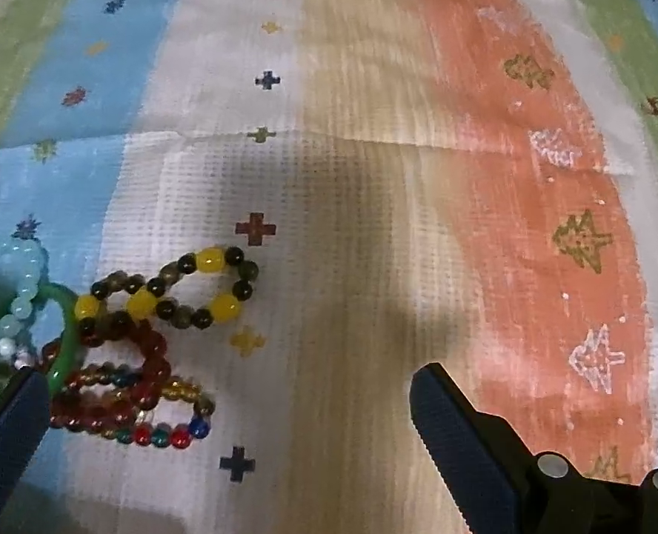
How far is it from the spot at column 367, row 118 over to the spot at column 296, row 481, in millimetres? Roughly 202 mm
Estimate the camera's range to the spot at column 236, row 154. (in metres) Roughly 0.248 m
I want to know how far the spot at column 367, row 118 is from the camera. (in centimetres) Roughly 26.4 cm
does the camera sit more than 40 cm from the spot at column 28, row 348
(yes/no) No
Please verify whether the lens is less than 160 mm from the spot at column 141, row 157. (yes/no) No
